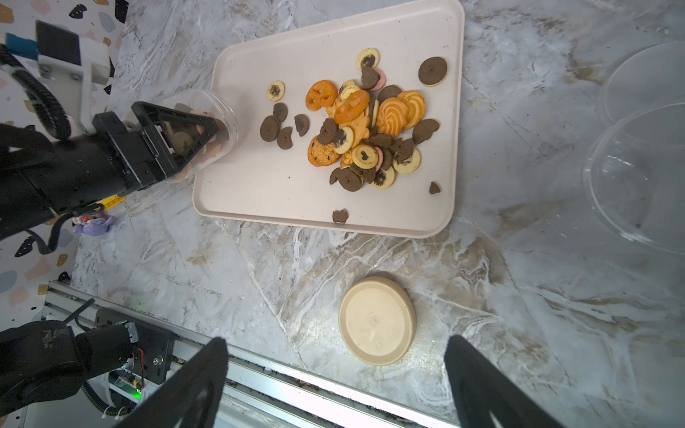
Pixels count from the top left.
As for the spot at pixel (423, 388) and the spot at pixel (404, 85), the farther away is the spot at pixel (404, 85).
A string stretched from the spot at pixel (190, 59) to the spot at pixel (404, 85) would measure 42 centimetres.
In this image, the depth of the spot at pixel (621, 357) is roughly 20 centimetres.
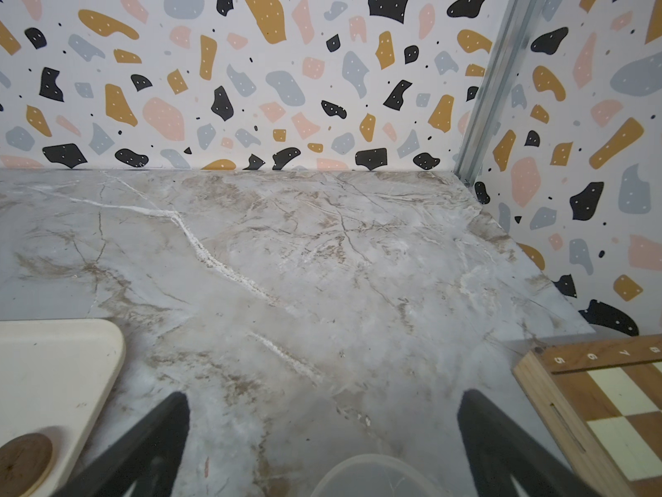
As for the spot at pixel (91, 327) and the spot at pixel (472, 435), the farther away is the spot at pixel (91, 327).
A string stretched from the spot at pixel (513, 54) to the spot at pixel (380, 351) would measure 42 centimetres.
In this image, the depth of the spot at pixel (348, 410) is roughly 18 centimetres.
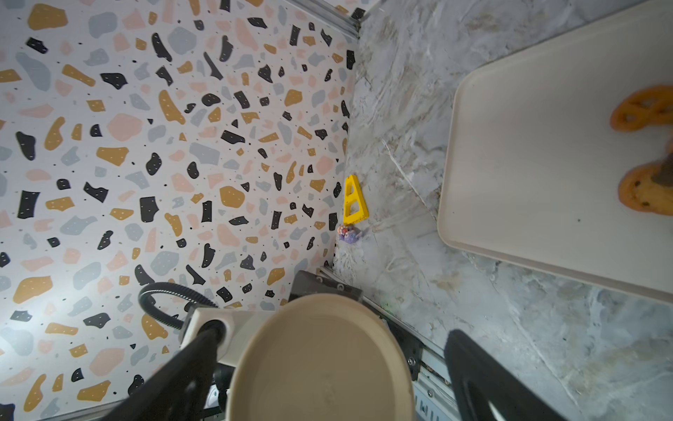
As for the spot at pixel (119, 180) and the spot at pixel (197, 264), the farther away is the spot at pixel (197, 264).
A string stretched from the spot at pixel (197, 264) to the spot at pixel (409, 253) would measure 53 centimetres.
In this image, the depth of the spot at pixel (75, 325) is roughly 51 centimetres.
